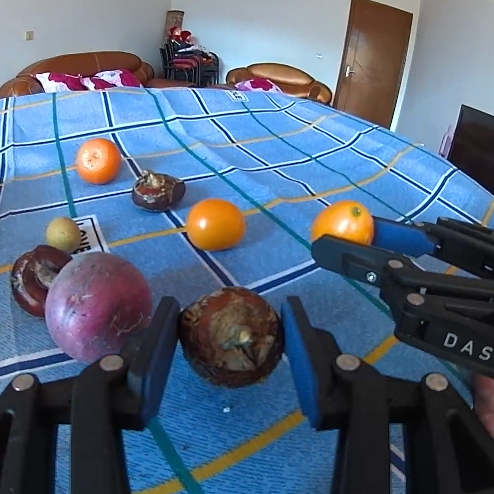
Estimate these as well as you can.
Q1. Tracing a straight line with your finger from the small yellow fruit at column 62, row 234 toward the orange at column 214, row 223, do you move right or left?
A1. right

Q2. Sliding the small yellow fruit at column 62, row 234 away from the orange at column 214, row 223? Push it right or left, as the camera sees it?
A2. left

